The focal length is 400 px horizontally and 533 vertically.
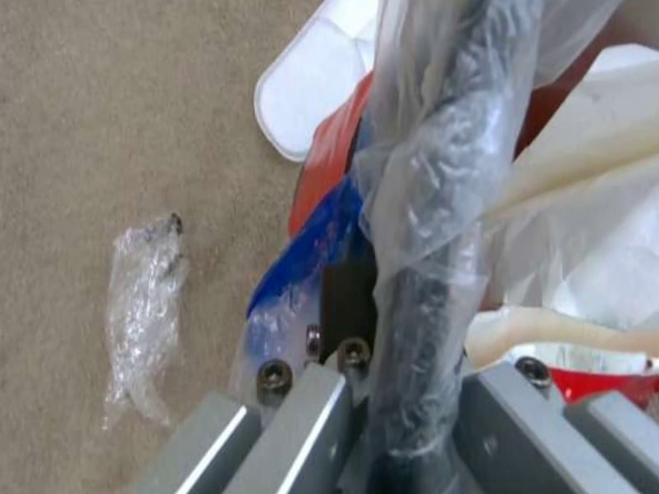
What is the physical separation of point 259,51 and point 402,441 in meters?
0.43

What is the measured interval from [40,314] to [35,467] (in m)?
0.10

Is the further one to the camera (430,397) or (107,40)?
(107,40)

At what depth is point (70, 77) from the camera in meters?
0.38

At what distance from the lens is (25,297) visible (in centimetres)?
36.0

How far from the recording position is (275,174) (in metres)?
0.45

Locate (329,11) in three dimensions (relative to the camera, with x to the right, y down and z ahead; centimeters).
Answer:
(0.0, -21.2, 48.2)

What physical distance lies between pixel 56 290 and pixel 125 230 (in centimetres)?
7.3

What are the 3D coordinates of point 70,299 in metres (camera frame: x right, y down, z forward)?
(-0.240, 0.037, 0.373)

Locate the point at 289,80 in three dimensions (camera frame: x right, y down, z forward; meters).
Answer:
(-0.046, -0.143, 0.461)

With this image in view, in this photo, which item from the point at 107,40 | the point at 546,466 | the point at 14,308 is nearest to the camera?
the point at 546,466

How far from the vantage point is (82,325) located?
1.229ft

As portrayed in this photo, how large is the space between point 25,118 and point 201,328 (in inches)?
8.49

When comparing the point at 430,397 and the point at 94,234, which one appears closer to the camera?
the point at 430,397

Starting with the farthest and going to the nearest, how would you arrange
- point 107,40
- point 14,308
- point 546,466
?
point 107,40, point 14,308, point 546,466

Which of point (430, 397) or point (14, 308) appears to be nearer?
point (430, 397)

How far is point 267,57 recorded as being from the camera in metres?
0.46

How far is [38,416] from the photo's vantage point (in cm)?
35.8

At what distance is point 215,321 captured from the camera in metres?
0.42

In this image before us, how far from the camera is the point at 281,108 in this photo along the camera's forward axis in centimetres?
45.5

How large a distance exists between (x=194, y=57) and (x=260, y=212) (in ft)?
0.46

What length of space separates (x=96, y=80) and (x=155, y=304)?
0.18 meters

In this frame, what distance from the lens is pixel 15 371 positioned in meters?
0.35
